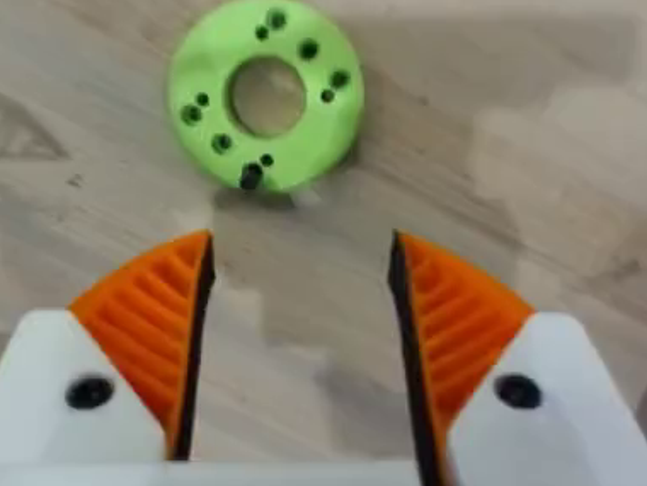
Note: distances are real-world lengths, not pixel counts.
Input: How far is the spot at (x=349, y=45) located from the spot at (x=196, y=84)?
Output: approx. 7.0 cm
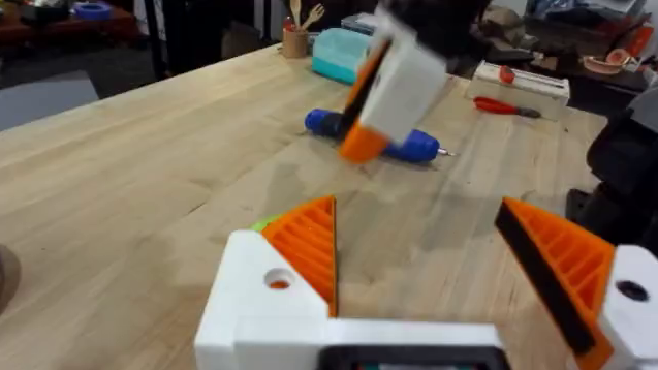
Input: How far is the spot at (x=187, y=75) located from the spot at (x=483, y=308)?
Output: approx. 64.8 cm
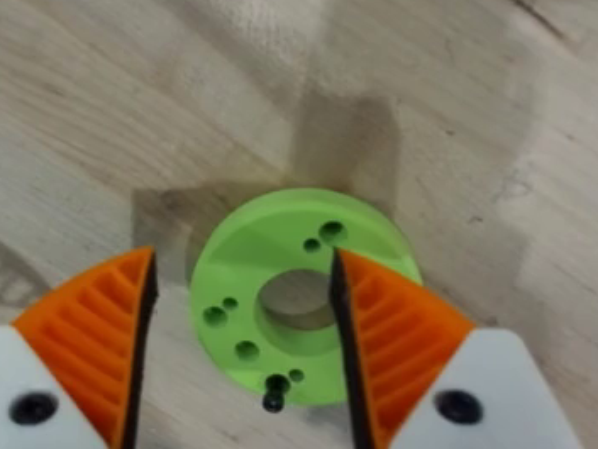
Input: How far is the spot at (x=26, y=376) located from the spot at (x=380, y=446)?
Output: approx. 6.8 cm
